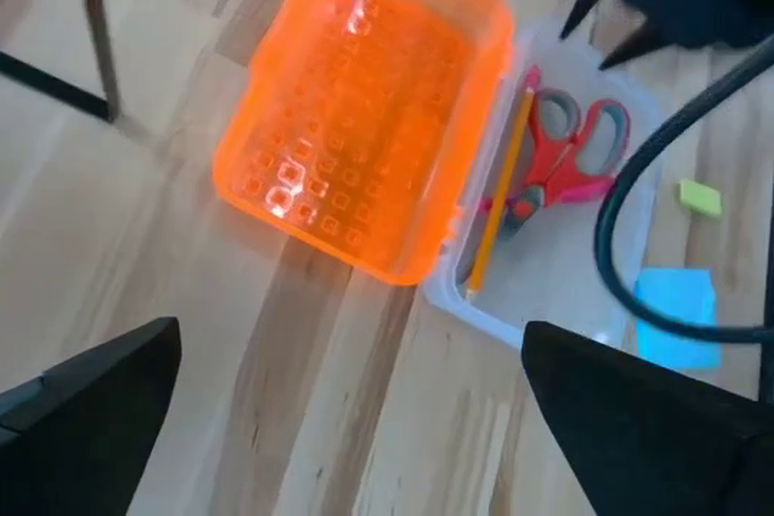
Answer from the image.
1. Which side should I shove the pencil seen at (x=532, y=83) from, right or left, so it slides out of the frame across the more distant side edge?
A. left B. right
B
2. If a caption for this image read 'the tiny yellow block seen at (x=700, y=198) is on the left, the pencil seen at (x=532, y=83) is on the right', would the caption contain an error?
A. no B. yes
B
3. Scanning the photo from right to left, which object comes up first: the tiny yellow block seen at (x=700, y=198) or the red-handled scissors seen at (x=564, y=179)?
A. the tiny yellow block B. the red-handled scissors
A
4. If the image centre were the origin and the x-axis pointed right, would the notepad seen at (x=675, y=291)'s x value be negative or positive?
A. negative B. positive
B
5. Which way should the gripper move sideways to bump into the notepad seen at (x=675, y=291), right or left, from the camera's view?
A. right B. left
A
